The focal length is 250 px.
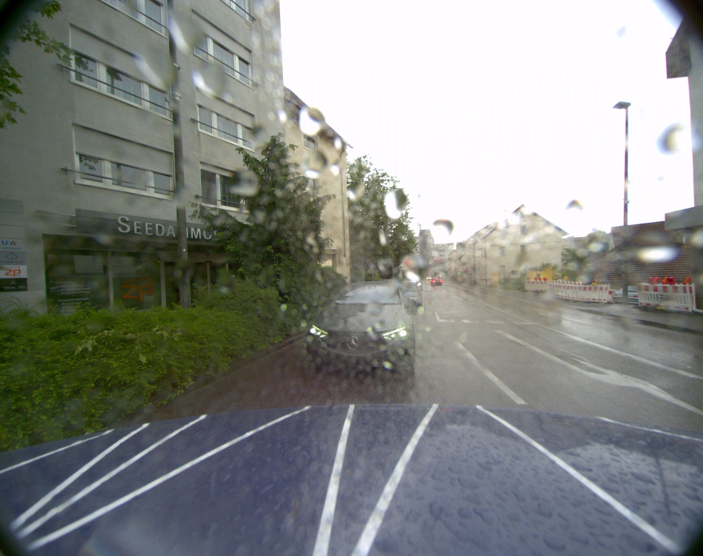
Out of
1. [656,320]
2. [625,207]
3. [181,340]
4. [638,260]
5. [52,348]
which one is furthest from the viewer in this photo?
[638,260]

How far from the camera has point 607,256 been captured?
2689cm

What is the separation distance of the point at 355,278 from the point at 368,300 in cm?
1490

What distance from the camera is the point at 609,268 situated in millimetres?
25793

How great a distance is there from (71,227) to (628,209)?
21.9 m

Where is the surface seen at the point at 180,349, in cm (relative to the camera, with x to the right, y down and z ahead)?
(-251, 100, 360)

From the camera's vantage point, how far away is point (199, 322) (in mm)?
4394

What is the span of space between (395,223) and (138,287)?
23404 mm

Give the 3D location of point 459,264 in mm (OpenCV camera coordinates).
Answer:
(29538, -4645, 68137)

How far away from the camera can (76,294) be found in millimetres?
8292

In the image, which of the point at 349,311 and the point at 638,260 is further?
the point at 638,260

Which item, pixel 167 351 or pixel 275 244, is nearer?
pixel 167 351

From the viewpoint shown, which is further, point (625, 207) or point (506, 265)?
point (506, 265)

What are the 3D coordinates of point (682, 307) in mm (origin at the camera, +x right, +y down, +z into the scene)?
(11976, 959, 8974)

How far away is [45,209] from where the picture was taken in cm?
611

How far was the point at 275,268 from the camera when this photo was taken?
6.44m

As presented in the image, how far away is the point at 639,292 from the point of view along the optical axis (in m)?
10.5

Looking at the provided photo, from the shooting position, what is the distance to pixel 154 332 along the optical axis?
3.62 m

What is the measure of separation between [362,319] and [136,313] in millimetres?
9757

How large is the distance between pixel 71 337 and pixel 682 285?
16359 mm

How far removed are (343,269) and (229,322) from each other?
13.3m

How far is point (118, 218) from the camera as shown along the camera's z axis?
7.12 m

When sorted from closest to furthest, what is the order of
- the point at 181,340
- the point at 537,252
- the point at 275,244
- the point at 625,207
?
the point at 181,340 < the point at 275,244 < the point at 625,207 < the point at 537,252
